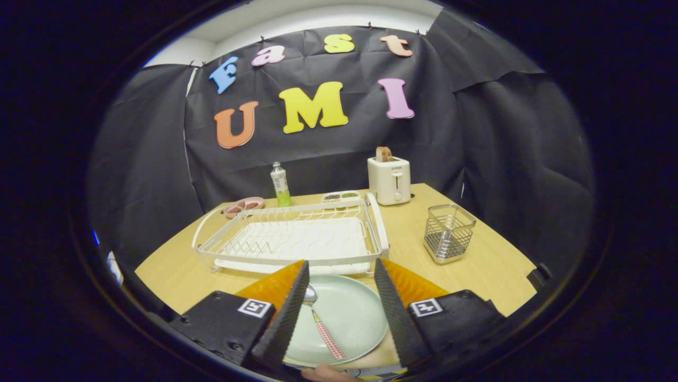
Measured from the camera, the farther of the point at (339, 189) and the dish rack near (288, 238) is the point at (339, 189).
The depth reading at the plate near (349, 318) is 0.172 metres.
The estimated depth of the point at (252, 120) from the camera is 0.782 metres.
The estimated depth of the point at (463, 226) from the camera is 0.226 metres.
